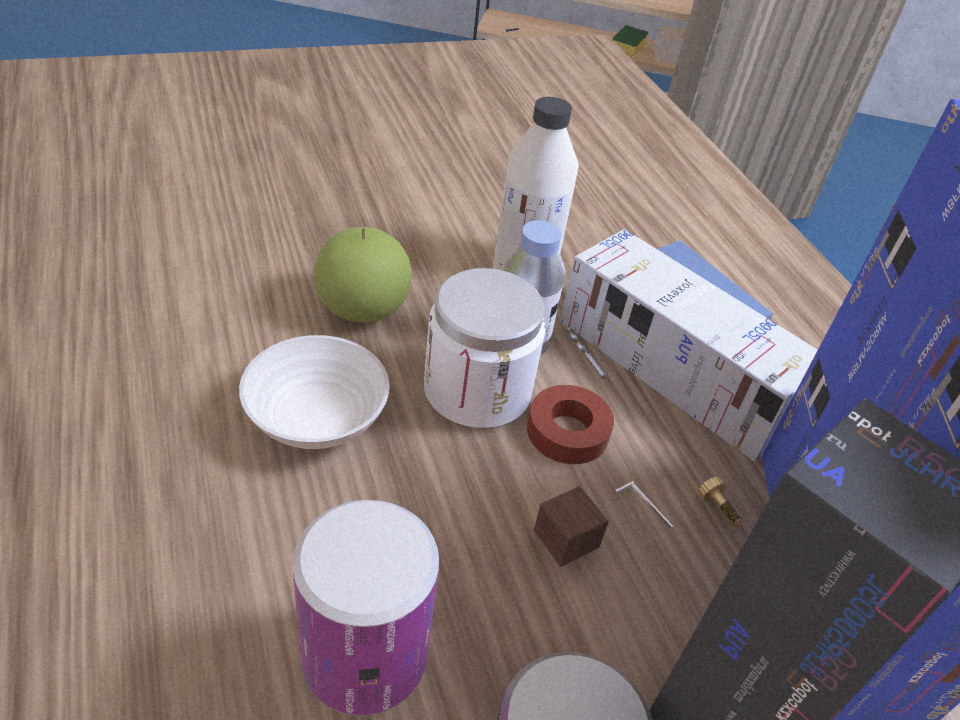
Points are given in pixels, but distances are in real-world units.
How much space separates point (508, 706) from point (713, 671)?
11.1cm

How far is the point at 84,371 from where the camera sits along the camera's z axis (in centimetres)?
64.3

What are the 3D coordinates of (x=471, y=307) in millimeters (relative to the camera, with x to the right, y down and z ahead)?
(-6, -37, 597)

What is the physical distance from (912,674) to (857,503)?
6.55 inches

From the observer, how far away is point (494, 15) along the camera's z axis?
7.509 feet

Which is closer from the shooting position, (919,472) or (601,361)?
(919,472)

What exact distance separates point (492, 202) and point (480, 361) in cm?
32.2

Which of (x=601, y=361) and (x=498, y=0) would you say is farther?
(x=498, y=0)

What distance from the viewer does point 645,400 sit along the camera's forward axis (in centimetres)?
68.4

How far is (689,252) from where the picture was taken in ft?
2.59

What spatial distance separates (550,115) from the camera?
667mm

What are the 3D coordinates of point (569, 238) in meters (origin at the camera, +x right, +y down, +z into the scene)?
(0.089, -0.120, 0.835)

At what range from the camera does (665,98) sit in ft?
3.53

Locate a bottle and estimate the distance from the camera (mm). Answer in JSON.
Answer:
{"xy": [538, 177], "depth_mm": 690}

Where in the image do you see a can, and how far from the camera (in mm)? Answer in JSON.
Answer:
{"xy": [364, 604], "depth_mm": 408}

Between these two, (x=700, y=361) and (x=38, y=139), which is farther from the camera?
(x=38, y=139)

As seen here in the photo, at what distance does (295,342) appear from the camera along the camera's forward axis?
0.64 metres

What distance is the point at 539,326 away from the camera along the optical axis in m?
0.60

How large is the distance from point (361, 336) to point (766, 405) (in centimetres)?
32.4
